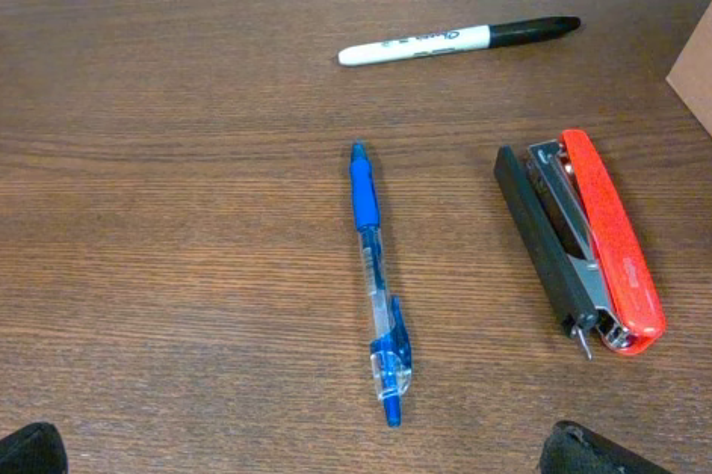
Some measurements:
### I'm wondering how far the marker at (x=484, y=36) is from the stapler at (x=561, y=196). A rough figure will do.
roughly 5 inches

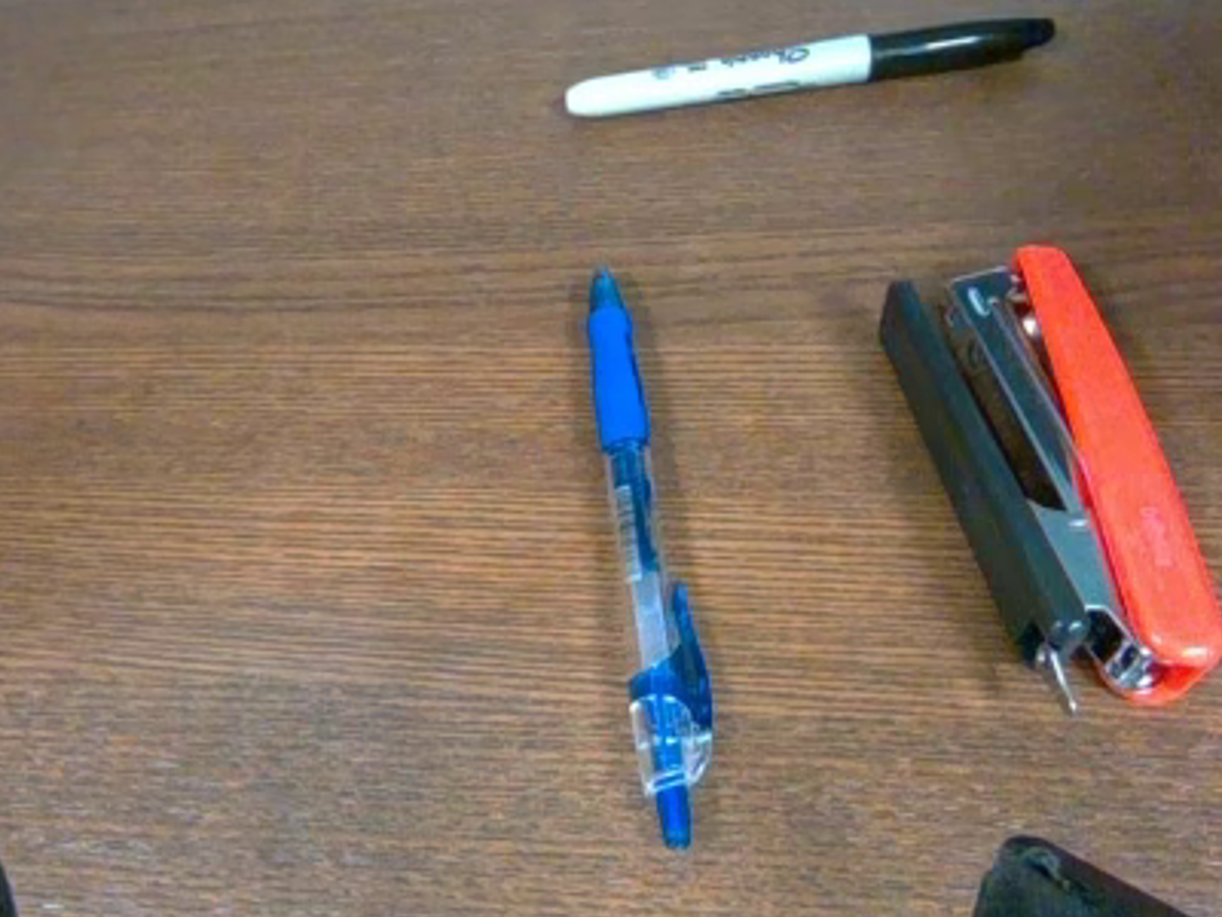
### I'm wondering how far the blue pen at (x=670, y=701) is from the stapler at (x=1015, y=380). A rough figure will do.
roughly 4 inches

